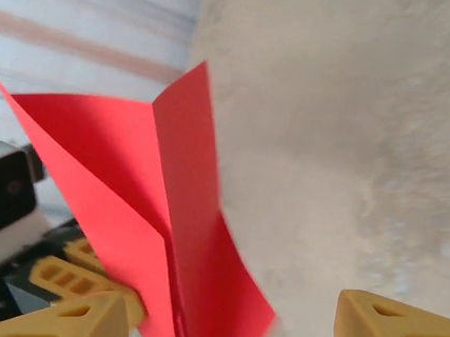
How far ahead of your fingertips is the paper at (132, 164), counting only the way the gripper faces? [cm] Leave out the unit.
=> 8.1
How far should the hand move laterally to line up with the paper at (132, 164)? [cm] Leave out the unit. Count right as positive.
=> -4.1
